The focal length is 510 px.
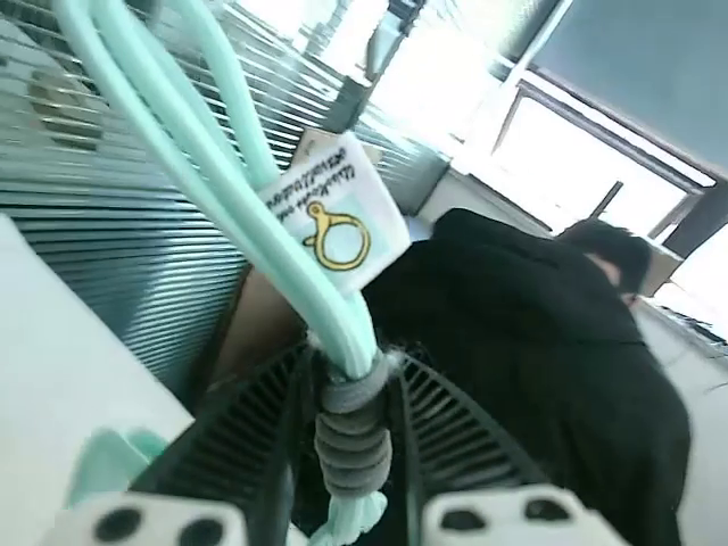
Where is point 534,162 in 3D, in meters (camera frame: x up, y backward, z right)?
(0.399, -1.843, 0.569)

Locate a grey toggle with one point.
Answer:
(350, 437)

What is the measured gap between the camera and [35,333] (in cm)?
55.5

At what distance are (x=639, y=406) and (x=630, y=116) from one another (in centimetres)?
121.1

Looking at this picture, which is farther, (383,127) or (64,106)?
(383,127)

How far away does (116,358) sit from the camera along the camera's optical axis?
0.589 metres

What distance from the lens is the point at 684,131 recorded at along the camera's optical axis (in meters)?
1.510

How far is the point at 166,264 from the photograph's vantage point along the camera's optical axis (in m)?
1.131

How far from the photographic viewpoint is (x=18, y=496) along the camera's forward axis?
411 millimetres

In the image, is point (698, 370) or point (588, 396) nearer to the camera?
point (588, 396)

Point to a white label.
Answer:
(332, 217)

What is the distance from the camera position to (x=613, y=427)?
0.649m

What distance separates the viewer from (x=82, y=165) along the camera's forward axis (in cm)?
82.4

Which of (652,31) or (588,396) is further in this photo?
(652,31)

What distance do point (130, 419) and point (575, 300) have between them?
56.4 cm

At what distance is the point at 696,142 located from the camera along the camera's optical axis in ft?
4.919

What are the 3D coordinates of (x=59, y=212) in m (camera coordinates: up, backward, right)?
(0.100, -0.842, -0.516)

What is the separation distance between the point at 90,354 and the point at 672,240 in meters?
1.629

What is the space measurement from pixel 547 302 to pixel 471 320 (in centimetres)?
10.4
